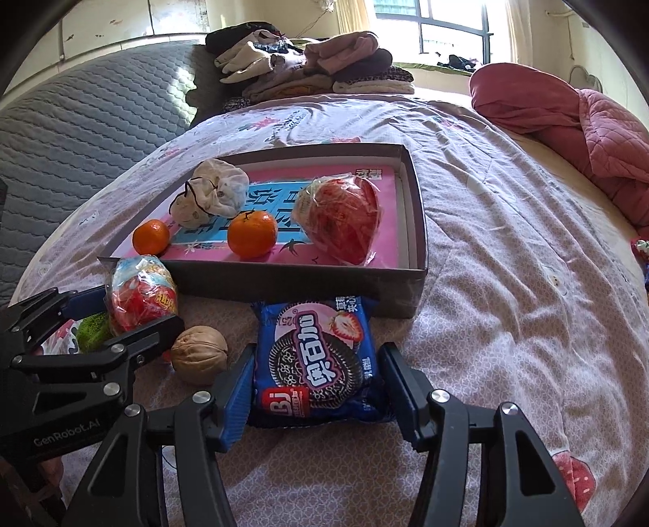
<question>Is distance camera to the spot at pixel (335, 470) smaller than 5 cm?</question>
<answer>Nope.</answer>
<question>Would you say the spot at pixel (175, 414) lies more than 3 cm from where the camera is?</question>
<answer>Yep.</answer>
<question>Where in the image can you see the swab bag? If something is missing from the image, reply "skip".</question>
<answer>skip</answer>
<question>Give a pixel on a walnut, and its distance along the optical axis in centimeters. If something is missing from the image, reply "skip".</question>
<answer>(199, 355), 11 cm</answer>
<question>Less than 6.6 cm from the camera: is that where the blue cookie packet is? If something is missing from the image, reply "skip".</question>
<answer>Nope.</answer>
